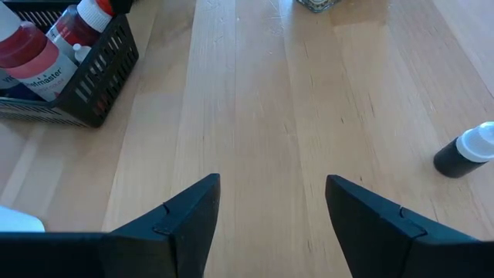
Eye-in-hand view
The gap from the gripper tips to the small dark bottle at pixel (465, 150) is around 11.3 cm.
